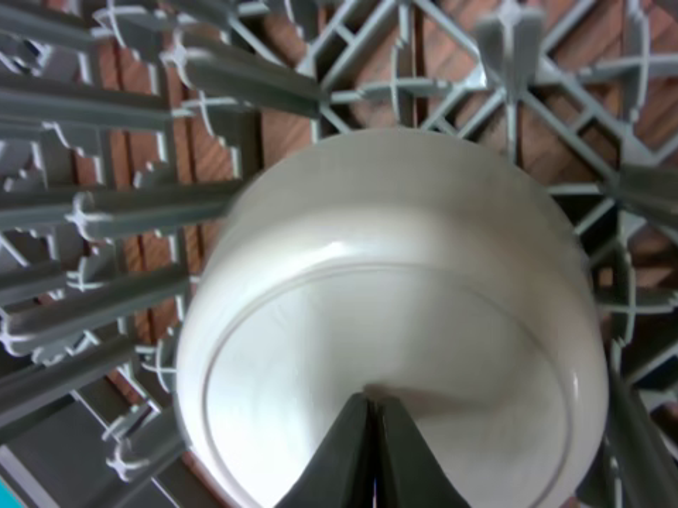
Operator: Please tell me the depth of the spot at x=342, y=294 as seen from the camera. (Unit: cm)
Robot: It's roughly 8.8 cm from the lens.
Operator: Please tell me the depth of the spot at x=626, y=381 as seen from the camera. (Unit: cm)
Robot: It's roughly 15.1 cm from the lens.
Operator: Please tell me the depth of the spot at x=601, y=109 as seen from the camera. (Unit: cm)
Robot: It's roughly 14.4 cm from the lens.
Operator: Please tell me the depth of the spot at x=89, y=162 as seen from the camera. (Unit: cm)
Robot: It's roughly 24.6 cm from the lens.
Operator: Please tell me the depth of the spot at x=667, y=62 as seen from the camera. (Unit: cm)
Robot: It's roughly 12.1 cm from the lens.
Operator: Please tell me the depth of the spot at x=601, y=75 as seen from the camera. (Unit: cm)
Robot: It's roughly 13.3 cm from the lens.
